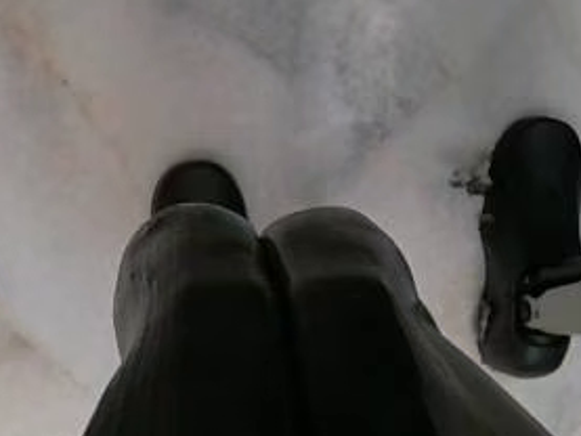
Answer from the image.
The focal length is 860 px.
Tell me how far into the scene the surface at (269, 166) sits, measured from the camera. Answer: About 0.614 m.
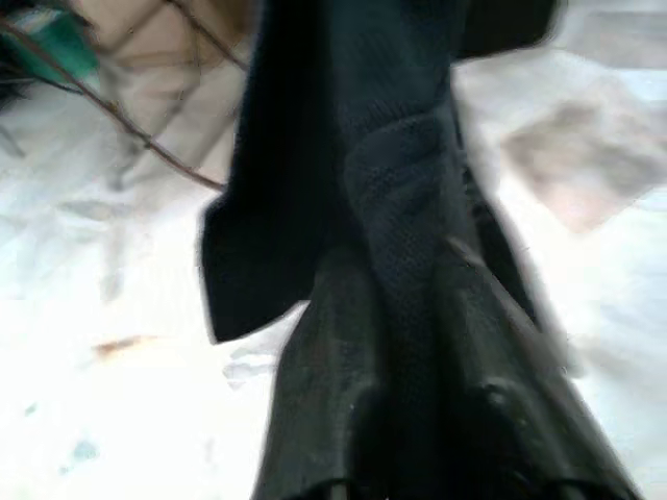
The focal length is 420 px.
Tell me how far into the scene the surface at (195, 368) sits, measured from the camera. Answer: About 0.891 m.
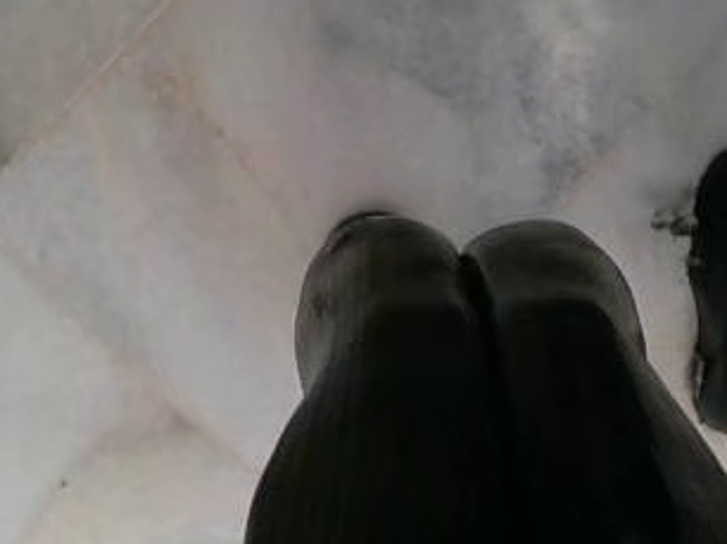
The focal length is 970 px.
Tell me how far into the scene the surface at (224, 252) sits, measured from the camera. Answer: About 0.617 m.
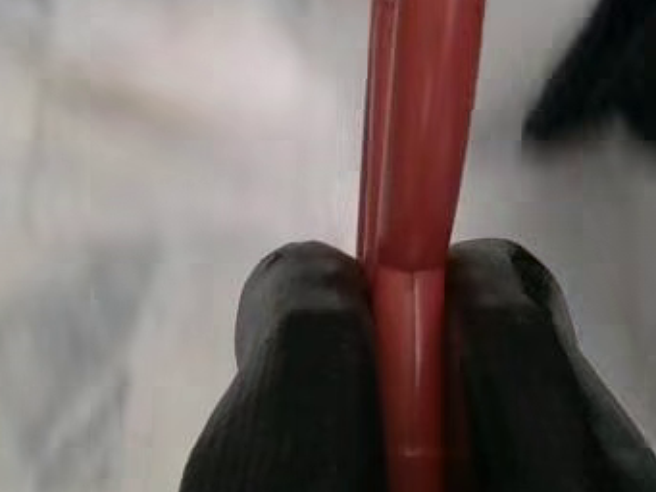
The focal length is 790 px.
Tell me how far into the scene the surface at (54, 296) sits, measured from the camera. Answer: About 0.771 m.
